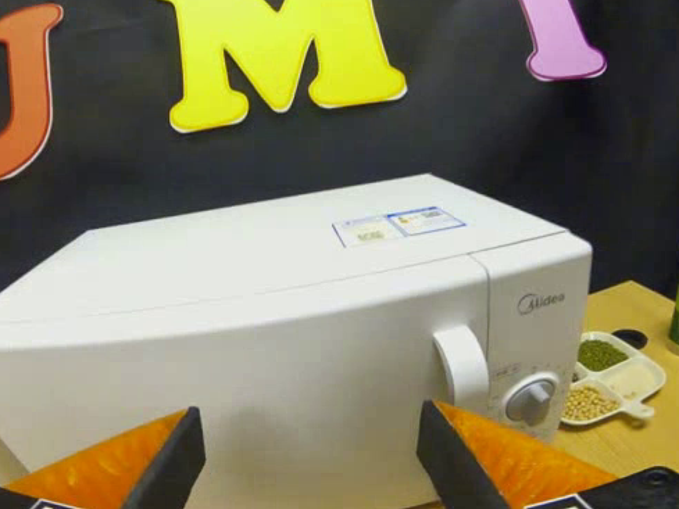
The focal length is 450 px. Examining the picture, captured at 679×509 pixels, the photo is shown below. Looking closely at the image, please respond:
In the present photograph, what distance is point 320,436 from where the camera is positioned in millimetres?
234

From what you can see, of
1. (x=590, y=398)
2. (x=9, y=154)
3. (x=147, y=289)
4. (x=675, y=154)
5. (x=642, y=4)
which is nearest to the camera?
(x=147, y=289)

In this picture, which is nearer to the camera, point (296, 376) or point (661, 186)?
point (296, 376)

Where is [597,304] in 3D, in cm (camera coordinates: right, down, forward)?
(38.5, 9.1, 58.0)

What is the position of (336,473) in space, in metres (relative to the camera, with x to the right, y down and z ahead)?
(0.000, 0.160, 0.252)

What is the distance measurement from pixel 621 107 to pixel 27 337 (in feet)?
2.920

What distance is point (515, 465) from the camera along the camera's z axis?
105 millimetres

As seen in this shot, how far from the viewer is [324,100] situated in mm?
588

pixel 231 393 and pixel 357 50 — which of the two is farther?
pixel 357 50

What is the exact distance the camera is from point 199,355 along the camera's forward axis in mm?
200

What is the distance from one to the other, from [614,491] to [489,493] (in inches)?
1.25

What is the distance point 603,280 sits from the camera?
0.741 meters

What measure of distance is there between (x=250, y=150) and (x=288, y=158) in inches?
2.12

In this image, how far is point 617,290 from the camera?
60.8 cm

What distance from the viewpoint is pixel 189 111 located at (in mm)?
549

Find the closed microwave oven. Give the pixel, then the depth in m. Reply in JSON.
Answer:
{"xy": [279, 343], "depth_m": 0.204}

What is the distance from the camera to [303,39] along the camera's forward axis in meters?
0.562

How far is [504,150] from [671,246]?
49.4 cm
